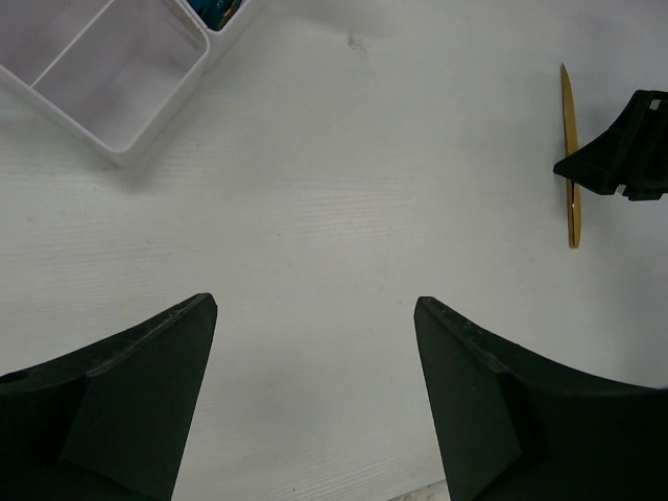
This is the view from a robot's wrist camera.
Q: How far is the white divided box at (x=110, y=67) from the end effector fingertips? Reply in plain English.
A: Approximately 23.3cm.
